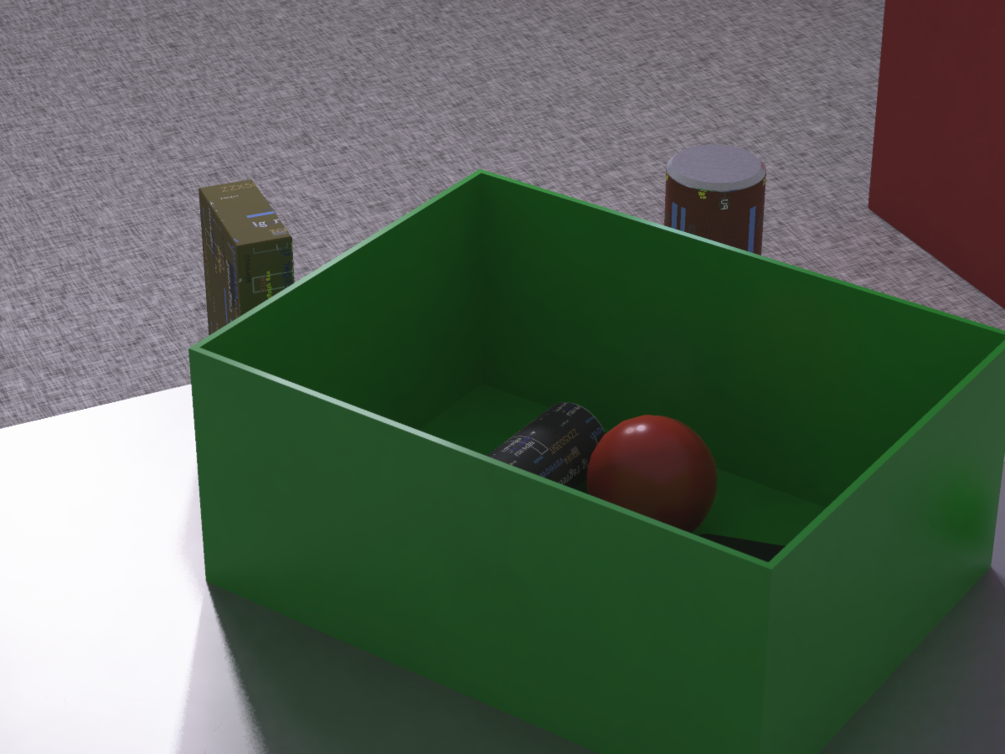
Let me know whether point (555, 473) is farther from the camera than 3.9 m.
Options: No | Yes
No
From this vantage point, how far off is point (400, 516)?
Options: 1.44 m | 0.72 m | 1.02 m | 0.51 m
1.44 m
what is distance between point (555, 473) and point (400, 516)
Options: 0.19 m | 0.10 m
0.19 m
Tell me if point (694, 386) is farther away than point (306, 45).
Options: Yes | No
No
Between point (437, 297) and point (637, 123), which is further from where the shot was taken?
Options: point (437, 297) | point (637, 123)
point (637, 123)
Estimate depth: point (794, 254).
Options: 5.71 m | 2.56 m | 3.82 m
3.82 m
